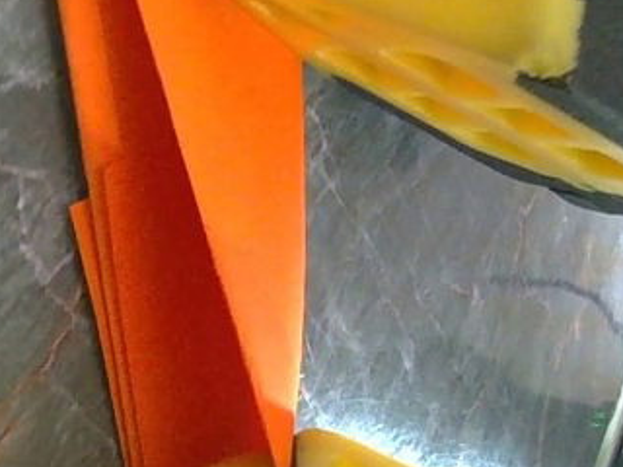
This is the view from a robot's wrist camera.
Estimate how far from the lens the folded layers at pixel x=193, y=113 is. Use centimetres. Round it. 8 cm
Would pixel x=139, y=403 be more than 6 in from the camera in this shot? No
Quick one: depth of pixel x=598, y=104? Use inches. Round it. 3 in
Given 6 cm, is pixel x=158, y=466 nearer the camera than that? No
